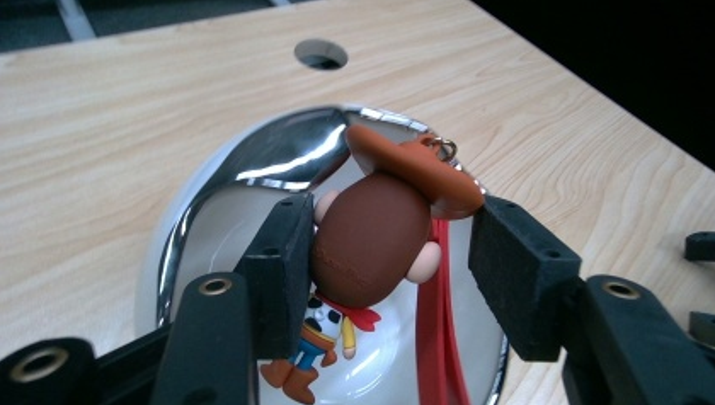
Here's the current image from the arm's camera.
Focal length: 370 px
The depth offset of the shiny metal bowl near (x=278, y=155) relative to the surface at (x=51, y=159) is -12.0 centimeters.
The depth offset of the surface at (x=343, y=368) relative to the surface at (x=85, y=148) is -5.4 centimeters.
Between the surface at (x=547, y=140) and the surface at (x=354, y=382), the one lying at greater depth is the surface at (x=547, y=140).
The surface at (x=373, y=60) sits 34.9 centimeters from the camera.
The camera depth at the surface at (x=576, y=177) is 30.8 centimeters.
